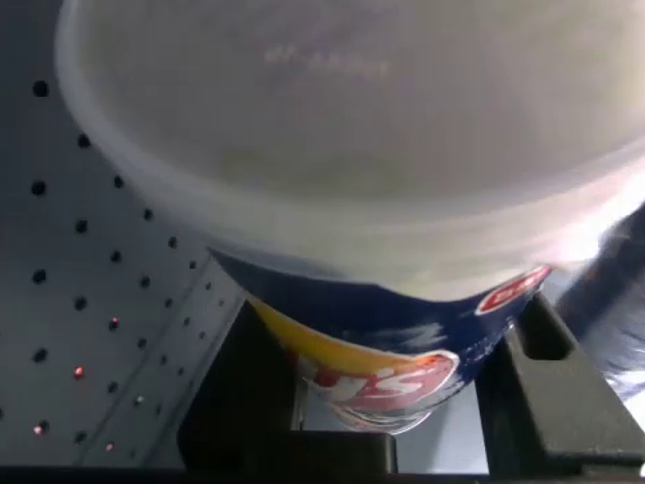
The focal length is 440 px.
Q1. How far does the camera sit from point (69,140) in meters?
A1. Approx. 0.17 m

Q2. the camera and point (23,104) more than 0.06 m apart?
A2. Yes

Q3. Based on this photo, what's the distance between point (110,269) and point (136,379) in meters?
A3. Approx. 0.07 m

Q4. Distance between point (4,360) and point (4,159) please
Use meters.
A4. Approx. 0.07 m

